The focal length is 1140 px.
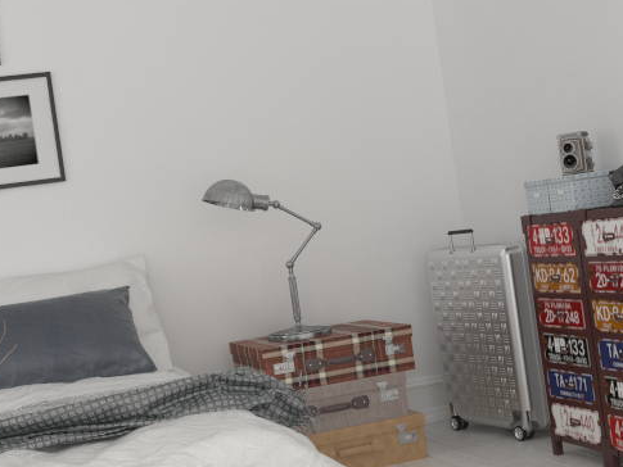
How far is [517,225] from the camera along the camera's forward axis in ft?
16.7

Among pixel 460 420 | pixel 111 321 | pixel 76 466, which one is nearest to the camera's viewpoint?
pixel 76 466

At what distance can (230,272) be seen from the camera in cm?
520

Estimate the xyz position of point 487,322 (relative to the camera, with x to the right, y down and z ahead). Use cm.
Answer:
(74, 38, 489)

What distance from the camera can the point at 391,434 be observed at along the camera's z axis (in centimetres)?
466

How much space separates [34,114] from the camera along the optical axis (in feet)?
16.2

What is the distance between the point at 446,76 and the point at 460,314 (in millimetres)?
1218

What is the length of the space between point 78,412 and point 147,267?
201 centimetres

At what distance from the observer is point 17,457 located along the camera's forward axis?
291cm

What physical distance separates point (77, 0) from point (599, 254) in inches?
99.2

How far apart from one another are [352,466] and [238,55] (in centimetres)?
194

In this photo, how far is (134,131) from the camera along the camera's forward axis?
5.08 meters

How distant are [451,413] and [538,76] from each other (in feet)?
5.12

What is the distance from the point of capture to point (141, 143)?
16.7ft

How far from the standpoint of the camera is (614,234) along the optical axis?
3.92m

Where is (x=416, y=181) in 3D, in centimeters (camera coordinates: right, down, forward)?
(50, -25, 552)

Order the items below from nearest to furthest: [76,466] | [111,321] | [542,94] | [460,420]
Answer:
[76,466] < [111,321] < [542,94] < [460,420]

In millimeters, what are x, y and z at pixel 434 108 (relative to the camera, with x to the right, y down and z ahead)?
(591, -603, 5565)

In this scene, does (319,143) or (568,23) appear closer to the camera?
(568,23)

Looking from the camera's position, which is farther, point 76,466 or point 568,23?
point 568,23

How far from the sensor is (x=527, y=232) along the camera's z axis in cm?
446

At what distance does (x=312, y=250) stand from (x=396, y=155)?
621mm

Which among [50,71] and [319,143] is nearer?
[50,71]
